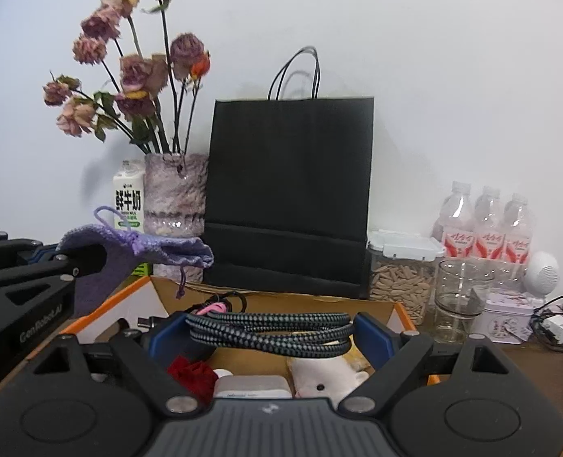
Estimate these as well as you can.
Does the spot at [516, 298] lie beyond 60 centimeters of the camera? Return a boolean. False
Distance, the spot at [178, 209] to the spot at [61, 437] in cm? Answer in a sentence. The distance of the spot at [178, 209] from the spot at [61, 437] is about 47.9 centimeters.
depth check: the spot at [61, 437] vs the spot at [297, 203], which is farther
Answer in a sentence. Comparing how far the spot at [61, 437] and the spot at [297, 203] are from the camera, the farther is the spot at [297, 203].
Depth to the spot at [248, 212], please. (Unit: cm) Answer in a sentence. Seen from the camera, the spot at [248, 212] lies at a depth of 46.5 centimeters.
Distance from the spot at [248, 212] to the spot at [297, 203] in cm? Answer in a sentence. The distance separating the spot at [297, 203] and the spot at [248, 212] is roughly 7.9 centimeters.
